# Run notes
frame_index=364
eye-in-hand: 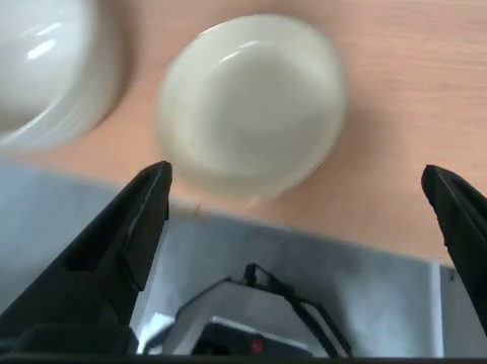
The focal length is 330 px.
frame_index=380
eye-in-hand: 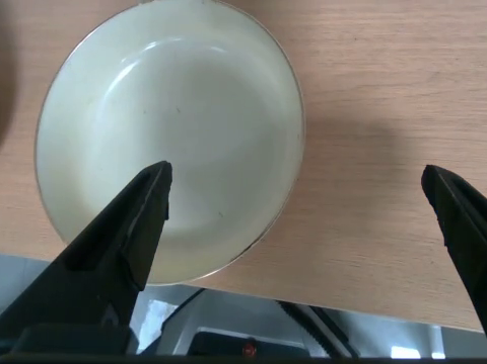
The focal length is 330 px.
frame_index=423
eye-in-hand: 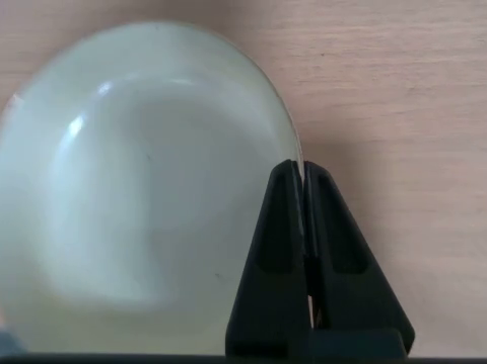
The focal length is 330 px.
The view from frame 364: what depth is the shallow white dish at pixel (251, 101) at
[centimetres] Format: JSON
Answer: {"value_cm": 25.8}
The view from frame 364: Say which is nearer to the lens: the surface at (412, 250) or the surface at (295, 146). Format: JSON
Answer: {"value": "surface at (412, 250)"}
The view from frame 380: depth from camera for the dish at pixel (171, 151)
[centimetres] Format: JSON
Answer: {"value_cm": 18.6}
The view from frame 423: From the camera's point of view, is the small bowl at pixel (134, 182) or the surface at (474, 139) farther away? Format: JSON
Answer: {"value": "small bowl at pixel (134, 182)"}
